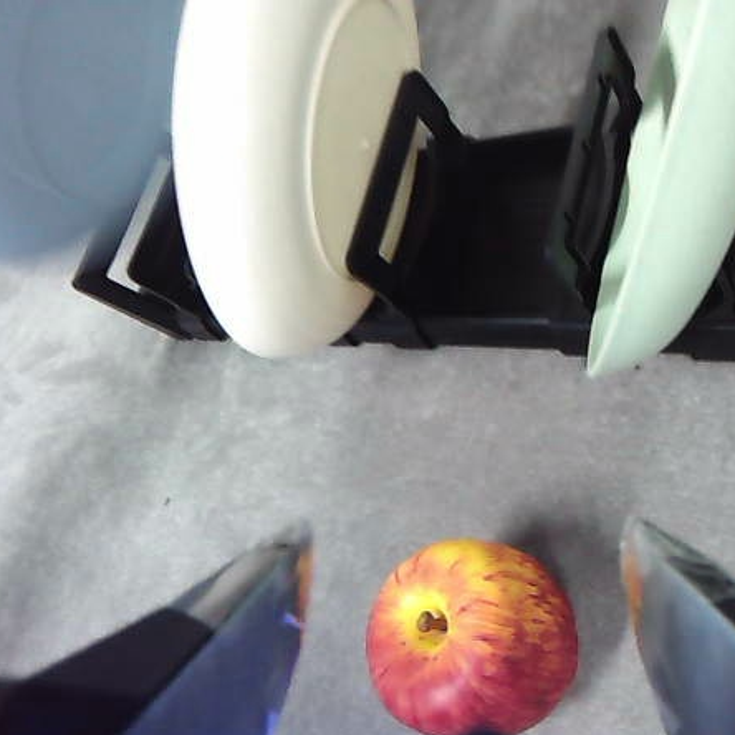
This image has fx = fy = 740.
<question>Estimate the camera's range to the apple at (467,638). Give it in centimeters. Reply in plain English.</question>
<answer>Its depth is about 24.7 centimeters.</answer>
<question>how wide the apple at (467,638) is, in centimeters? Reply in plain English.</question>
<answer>My estimate is 7.7 centimeters.</answer>
